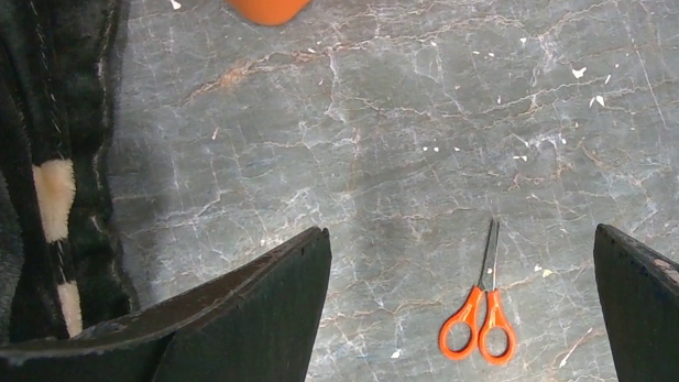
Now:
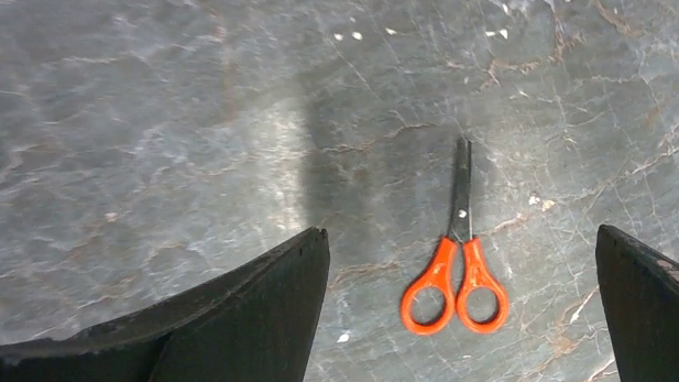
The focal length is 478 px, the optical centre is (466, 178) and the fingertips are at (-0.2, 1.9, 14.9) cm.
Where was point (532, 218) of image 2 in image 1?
[535, 281]
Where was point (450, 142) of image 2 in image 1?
[486, 222]
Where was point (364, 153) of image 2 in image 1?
[430, 222]
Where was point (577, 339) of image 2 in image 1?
out of view
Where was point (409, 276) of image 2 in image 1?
[448, 313]
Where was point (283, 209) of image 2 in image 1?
[372, 252]
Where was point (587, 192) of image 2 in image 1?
[573, 267]
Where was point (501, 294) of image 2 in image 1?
[511, 335]
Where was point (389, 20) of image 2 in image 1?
[456, 142]
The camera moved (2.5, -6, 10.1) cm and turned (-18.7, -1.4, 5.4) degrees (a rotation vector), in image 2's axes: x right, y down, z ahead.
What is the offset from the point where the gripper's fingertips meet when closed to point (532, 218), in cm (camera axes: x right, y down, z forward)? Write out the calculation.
Match in image 1: (535, 281)
Lens distortion: small
Corrected for the turn = (535, 281) rotated by (18.7, 1.4, -5.4) degrees = (548, 116)
Disparity in y = 116 - 218 = -102 px
Pixels from centre = 116 - 178 = -62 px
Depth = (focal length · move down - pixels from centre · move ahead) / disparity = (478 · (-6) - (-62) · 10.1) / (-102) = (-2868 - (-626.2)) / (-102) = -2241.8 / (-102) = 22.0 cm
Right of the camera = (x - centre x) · depth / focal length = (532 - 466) · 22.0 / 478 = 3.0 cm
Down from the camera = (y - centre y) · depth / focal length = (218 - 178) · 22.0 / 478 = 1.8 cm
Offset = (right, down, depth) - fingertips = (3.0, 1.8, 22.0) - (-0.2, 1.9, 14.9) = (3.2, -0.1, 7.1) cm
Between the fingers? no
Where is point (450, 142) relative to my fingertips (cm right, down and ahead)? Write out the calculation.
Match in image 1: (486, 222)
Lens distortion: small
Corrected for the turn = (486, 222) rotated by (18.7, 1.4, -5.4) degrees = (495, 61)
Disparity in y = 61 - 142 = -81 px
Pixels from centre = 61 - 178 = -117 px
Depth = (focal length · move down - pixels from centre · move ahead) / disparity = (478 · (-6) - (-117) · 10.1) / (-81) = (-2868 - (-1181.7)) / (-81) = -1686.3 / (-81) = 20.8 cm
Right of the camera = (x - centre x) · depth / focal length = (450 - 466) · 20.8 / 478 = -0.7 cm
Down from the camera = (y - centre y) · depth / focal length = (142 - 178) · 20.8 / 478 = -1.6 cm
Offset = (right, down, depth) - fingertips = (-0.7, -1.6, 20.8) - (-0.2, 1.9, 14.9) = (-0.5, -3.5, 5.9) cm
Between the fingers? no
